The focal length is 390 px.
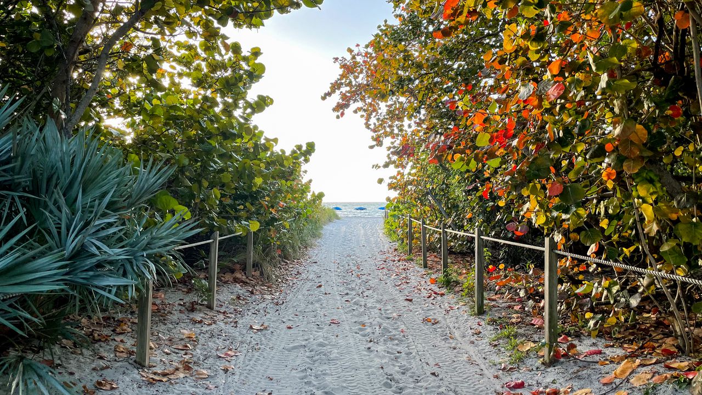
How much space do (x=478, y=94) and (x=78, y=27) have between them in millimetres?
4100

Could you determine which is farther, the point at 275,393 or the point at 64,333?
the point at 275,393

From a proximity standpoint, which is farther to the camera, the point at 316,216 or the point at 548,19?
the point at 316,216

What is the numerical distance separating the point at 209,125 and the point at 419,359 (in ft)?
11.4

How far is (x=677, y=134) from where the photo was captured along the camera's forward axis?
2.77 metres

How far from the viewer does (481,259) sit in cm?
557

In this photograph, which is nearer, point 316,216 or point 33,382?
point 33,382

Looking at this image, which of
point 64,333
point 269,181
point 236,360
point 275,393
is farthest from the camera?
point 269,181

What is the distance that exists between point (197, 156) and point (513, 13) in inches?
137

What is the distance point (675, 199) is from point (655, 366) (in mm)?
1347

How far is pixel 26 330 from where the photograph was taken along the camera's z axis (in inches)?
97.3

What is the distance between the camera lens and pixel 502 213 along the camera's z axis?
6.13 m

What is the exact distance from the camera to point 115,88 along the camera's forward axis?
17.3 ft

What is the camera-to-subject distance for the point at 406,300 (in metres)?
6.60

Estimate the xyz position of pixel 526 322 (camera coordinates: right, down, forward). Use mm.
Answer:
(2128, 1522, 4785)

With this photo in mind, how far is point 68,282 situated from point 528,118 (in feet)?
10.9

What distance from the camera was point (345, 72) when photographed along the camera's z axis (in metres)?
9.84

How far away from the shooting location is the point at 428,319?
18.2ft

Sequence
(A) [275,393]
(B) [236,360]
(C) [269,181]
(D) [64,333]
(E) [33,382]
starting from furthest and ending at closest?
(C) [269,181] → (B) [236,360] → (A) [275,393] → (D) [64,333] → (E) [33,382]

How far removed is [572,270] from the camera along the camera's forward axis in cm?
438

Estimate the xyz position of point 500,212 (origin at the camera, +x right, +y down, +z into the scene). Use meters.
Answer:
(2.30, 0.22, 6.05)

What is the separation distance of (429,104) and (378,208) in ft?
138

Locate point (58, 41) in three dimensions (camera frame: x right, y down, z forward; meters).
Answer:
(-2.70, -1.44, 3.64)
